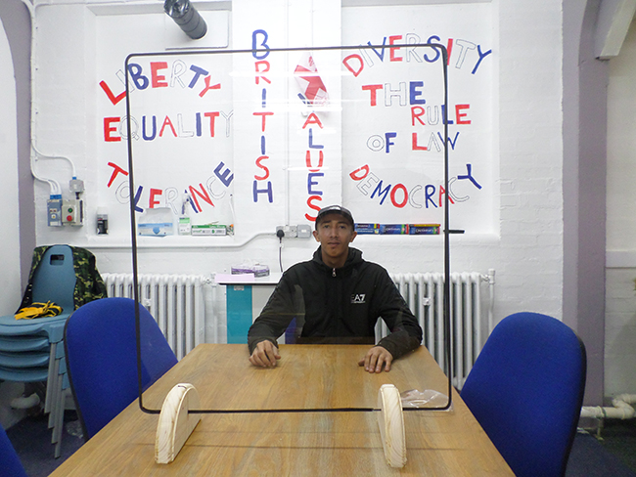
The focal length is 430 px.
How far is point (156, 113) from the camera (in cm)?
191.0
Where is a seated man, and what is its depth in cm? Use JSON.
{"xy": [336, 301], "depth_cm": 191.8}
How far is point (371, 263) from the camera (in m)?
1.979
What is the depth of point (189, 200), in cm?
199.2
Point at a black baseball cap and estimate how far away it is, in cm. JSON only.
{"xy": [335, 211], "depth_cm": 195.6}
